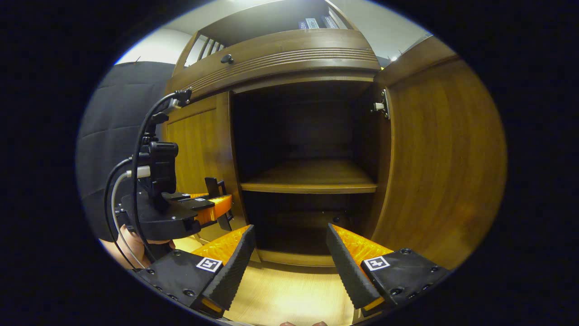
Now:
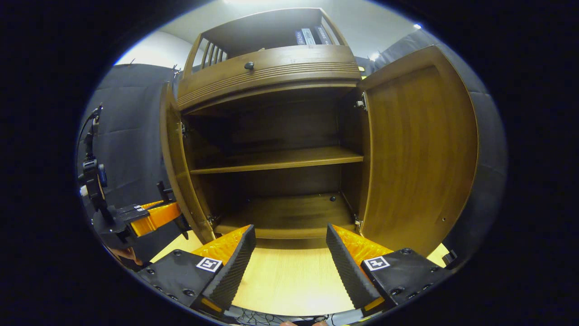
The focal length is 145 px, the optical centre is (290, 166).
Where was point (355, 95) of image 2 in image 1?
[372, 94]
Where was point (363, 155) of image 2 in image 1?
[376, 181]
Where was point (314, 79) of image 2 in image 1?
[310, 69]
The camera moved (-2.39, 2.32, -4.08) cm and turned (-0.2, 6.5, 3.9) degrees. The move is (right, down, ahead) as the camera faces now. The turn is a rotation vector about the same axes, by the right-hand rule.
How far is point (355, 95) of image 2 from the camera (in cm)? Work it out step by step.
Same point in image 1: (372, 94)
Lens distortion: too large to triangulate
Depth by eye ≈ 13.7 cm
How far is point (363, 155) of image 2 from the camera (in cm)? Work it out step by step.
Same point in image 1: (376, 181)
Lens distortion: too large to triangulate
Depth by eye ≈ 15.2 cm
